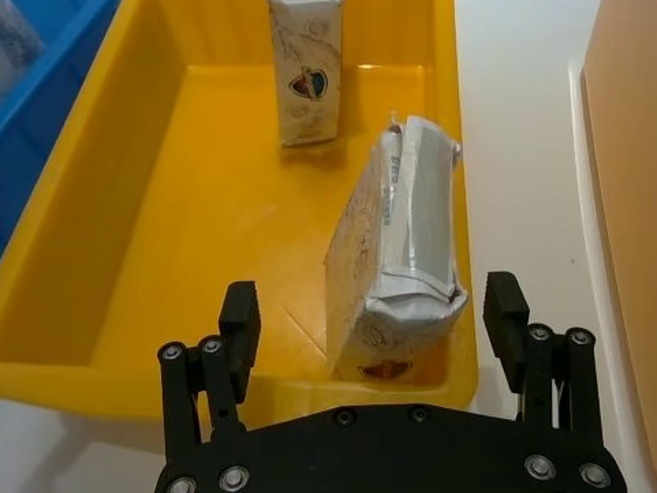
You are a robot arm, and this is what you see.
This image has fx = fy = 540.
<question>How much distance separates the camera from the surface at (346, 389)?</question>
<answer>7.1 in</answer>
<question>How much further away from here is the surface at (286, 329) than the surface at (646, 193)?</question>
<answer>1.9 in</answer>
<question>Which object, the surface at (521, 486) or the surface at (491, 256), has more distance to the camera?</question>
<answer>the surface at (491, 256)</answer>
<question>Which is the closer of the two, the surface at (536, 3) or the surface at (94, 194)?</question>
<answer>the surface at (94, 194)</answer>
